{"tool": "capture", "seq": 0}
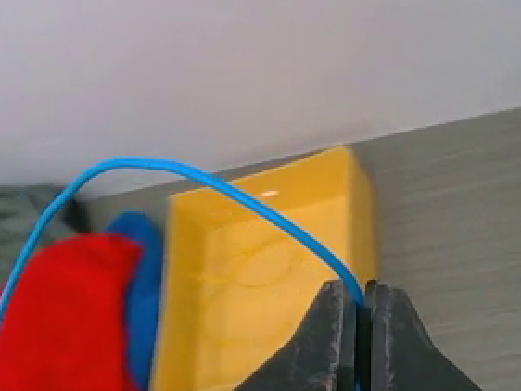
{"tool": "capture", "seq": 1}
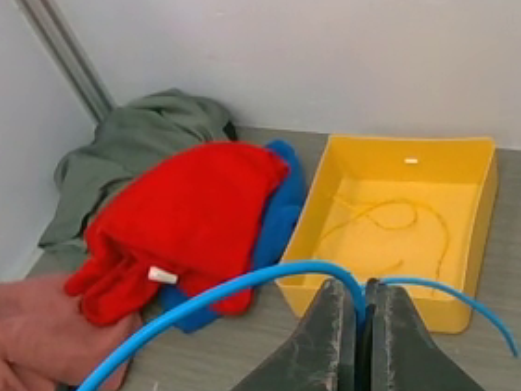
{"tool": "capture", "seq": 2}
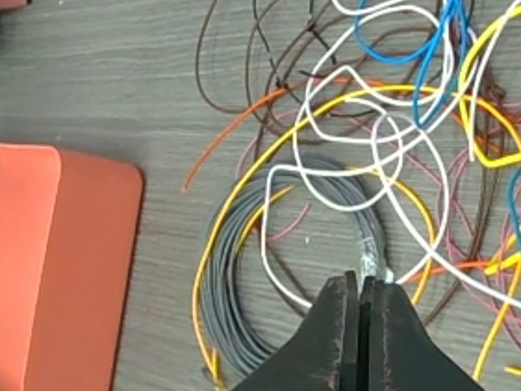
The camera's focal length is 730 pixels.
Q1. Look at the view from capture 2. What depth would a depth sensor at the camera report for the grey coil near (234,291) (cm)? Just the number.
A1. 40.2

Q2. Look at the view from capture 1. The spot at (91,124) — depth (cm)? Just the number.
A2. 105.4

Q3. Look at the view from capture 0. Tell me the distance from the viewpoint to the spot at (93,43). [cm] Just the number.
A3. 64.5

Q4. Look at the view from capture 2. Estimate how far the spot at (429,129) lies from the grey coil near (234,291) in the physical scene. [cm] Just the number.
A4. 15.1

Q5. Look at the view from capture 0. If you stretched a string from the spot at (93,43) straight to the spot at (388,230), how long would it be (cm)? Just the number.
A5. 29.8

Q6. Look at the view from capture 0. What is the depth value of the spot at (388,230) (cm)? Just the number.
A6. 64.3

